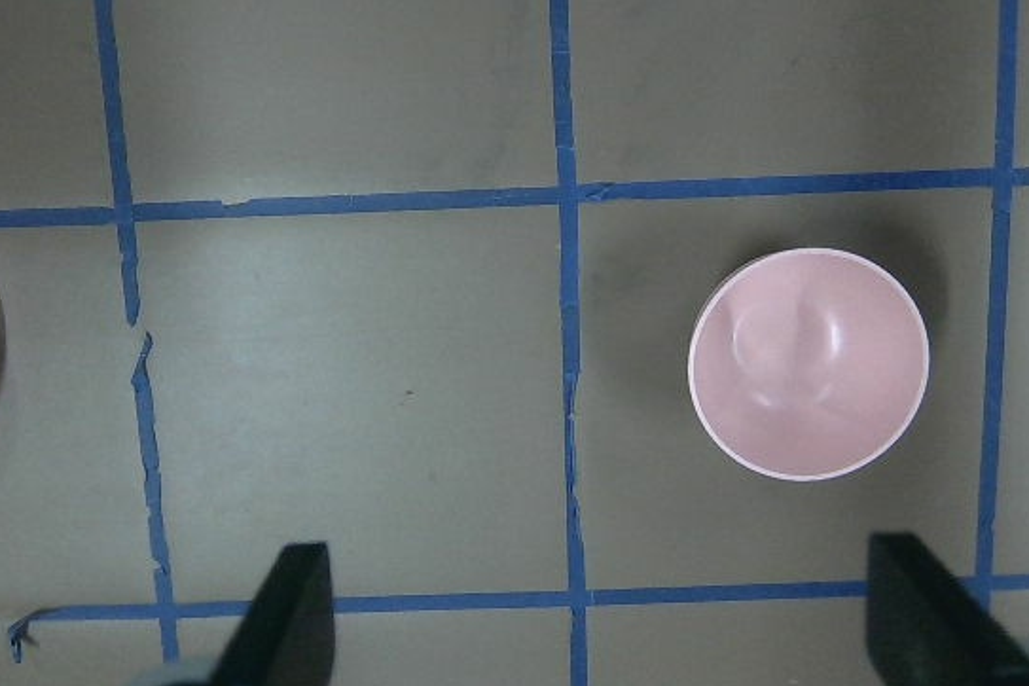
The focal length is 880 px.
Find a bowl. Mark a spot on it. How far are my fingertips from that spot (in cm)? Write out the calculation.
Where the fingertips would meet: pixel (594, 558), depth ≈ 16.0 cm
Bowl: pixel (810, 347), depth ≈ 48.3 cm
Ahead = object depth − fingertip depth = 48.3 − 16.0 = 32.3 cm
Right of the fingertips ≈ 14.3 cm
Down from the fingertips ≈ 0.0 cm
Total distance = √(ahead² + right² + down²) = √(32.3² + 14.3² + 0.0²) = 35.3 cm
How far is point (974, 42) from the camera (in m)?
0.460
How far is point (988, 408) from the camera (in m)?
0.491
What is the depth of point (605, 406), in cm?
49.3
